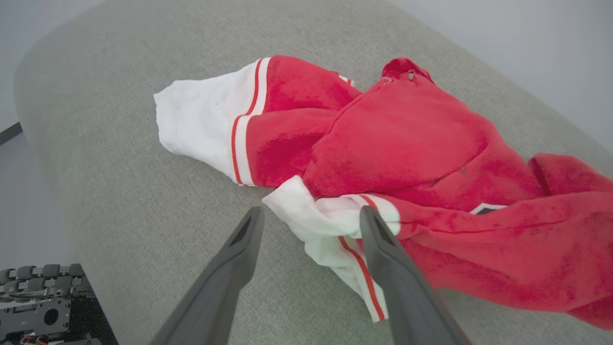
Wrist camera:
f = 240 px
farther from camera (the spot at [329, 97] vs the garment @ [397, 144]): The spot at [329, 97].
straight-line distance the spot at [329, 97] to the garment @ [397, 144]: 0.085m.
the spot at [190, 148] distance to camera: 0.203m.
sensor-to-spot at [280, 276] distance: 0.183m.
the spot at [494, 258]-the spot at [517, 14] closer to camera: The spot at [494, 258].
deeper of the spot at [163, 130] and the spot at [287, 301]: The spot at [163, 130].
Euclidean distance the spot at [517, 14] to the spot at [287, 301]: 0.525m.
